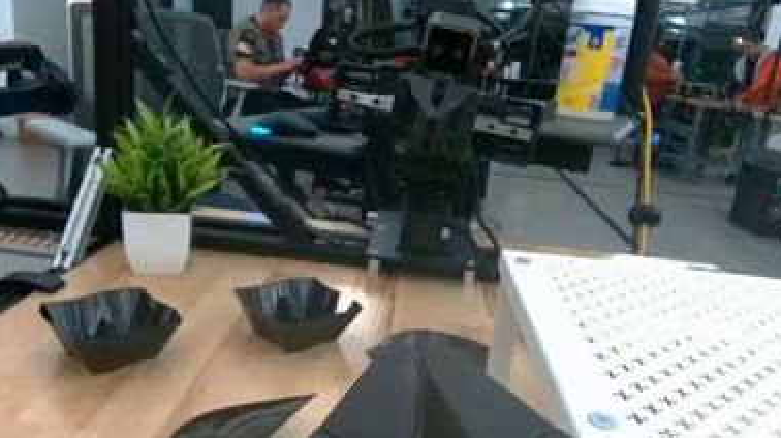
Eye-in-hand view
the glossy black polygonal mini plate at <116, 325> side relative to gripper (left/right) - Left.
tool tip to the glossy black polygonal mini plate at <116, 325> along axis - 0.358 m.
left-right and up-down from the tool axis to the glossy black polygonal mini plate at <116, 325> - Left 0.191 m, down 0.170 m.
